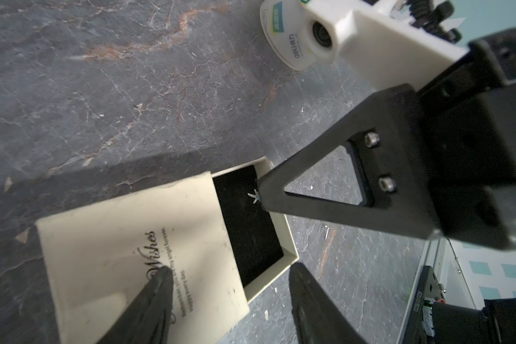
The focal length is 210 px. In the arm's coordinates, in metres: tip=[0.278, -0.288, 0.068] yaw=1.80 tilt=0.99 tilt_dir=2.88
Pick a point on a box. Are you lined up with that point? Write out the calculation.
Box: at (193, 224)
Spot straight below the gripper: (208, 273)
Error right in the picture ≈ -0.010 m
Error up in the picture ≈ 0.022 m
Picture right, in the arm's axes = (cos(yaw), sin(yaw)) = (cos(1.80), sin(1.80)) = (-0.227, 0.974)
Picture up, in the arm's axes = (-sin(yaw), cos(yaw)) = (-0.974, -0.227)
Move = error right · picture right + error up · picture up = -0.010 · (-0.227, 0.974) + 0.022 · (-0.974, -0.227) = (-0.019, -0.015) m
Goal = tip + move = (0.278, -0.288) + (-0.019, -0.015) = (0.259, -0.303) m
Length of the move = √((-0.019)² + (-0.015)²) = 0.024 m
Lined up (within 0.02 m)? 0.024 ≥ 0.02, so no
